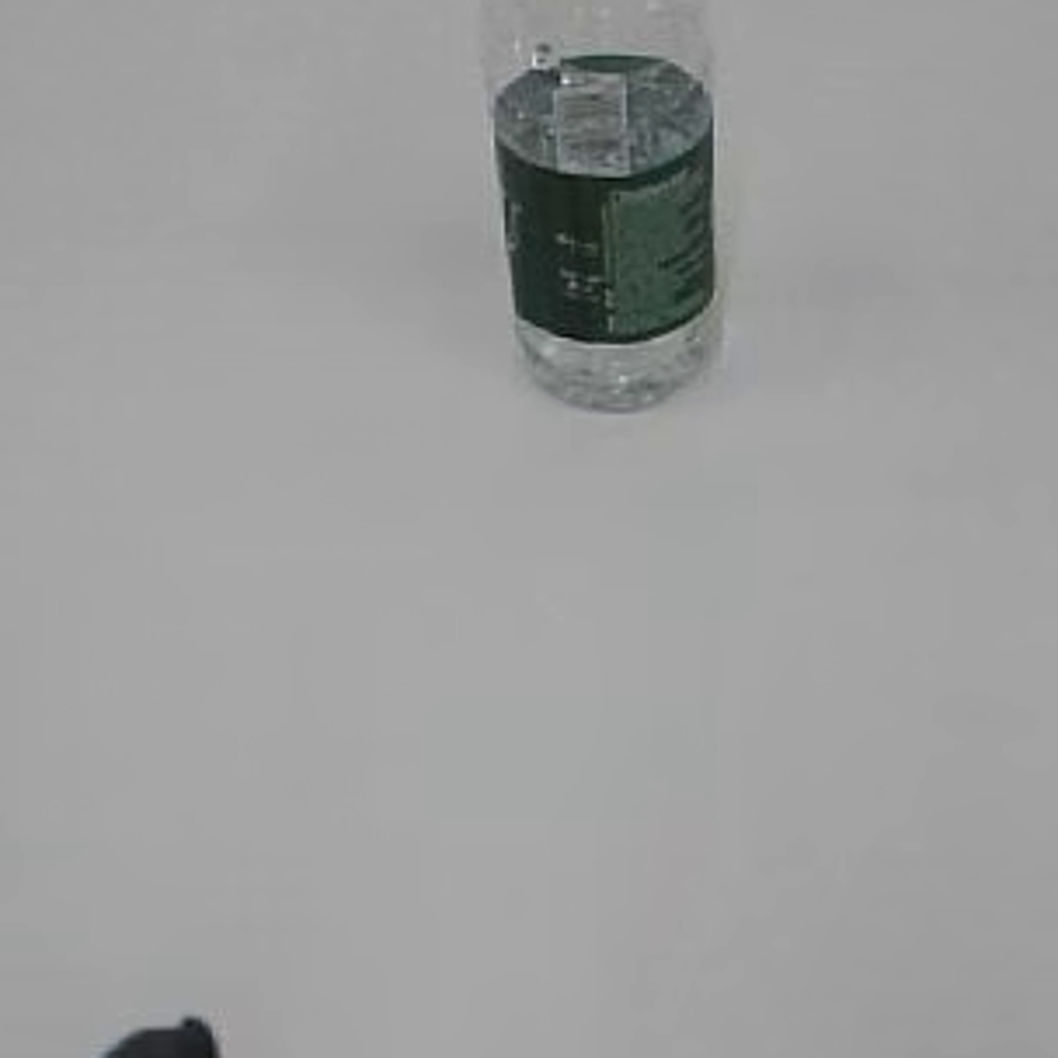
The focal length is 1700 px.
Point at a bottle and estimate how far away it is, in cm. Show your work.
Position in the image: (596, 36)
Endpoints: (503, 183), (712, 175)
Apparent size = sqrt((712 - 503)**2 + (183 - 175)**2) = 209 px
Actual size ~ 5.6 cm
Depth = focal length * actual size / apparent size = 1700 * 5.6 / 209 = 45.6 cm
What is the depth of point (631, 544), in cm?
46.7
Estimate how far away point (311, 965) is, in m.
0.386
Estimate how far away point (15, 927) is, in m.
0.393
